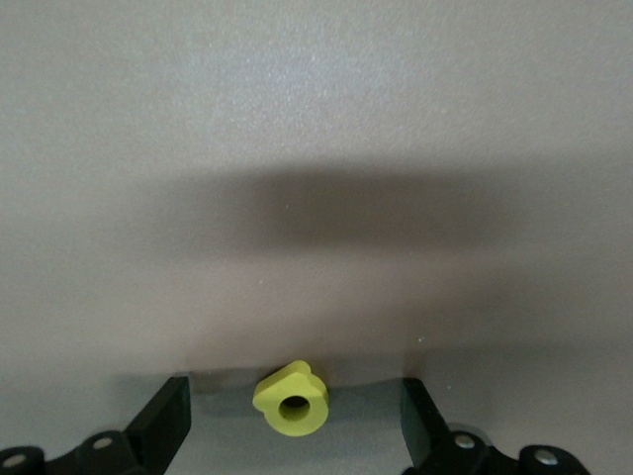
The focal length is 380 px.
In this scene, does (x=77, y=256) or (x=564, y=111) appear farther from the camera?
(x=77, y=256)

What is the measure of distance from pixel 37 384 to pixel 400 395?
143mm

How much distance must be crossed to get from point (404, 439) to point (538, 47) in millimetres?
144

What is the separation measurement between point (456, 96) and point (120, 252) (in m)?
0.12

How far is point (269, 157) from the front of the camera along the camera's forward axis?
0.407 feet

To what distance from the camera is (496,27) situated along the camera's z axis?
0.364 ft

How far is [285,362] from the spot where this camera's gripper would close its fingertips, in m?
0.03

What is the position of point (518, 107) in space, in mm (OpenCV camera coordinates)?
(61, -41, 116)

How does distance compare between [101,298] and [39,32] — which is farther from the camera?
[101,298]

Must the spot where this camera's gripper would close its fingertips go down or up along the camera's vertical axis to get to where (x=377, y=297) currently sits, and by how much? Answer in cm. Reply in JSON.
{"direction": "up", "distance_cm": 4.3}

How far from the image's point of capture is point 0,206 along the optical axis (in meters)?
0.13

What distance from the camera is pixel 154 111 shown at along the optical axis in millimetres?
122

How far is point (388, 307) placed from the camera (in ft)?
0.45

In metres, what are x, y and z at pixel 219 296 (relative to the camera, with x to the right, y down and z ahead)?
(-0.036, 0.020, 0.138)

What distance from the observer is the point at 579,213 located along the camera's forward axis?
12.4 cm

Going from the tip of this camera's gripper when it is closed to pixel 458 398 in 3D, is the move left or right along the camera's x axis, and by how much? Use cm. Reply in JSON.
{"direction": "right", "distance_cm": 6.3}

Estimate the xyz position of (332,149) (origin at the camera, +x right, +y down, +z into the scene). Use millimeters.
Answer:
(4, -29, 122)

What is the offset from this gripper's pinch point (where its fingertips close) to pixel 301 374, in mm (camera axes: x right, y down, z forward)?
(4, -15, -27)

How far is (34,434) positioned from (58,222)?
94 mm

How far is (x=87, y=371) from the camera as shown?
5.84 inches

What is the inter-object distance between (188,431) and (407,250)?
0.11m

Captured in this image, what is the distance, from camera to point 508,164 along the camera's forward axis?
0.12 metres

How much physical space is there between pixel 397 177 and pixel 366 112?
2.3cm

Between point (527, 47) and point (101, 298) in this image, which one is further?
point (101, 298)

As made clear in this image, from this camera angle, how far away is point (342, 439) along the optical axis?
0.15 metres
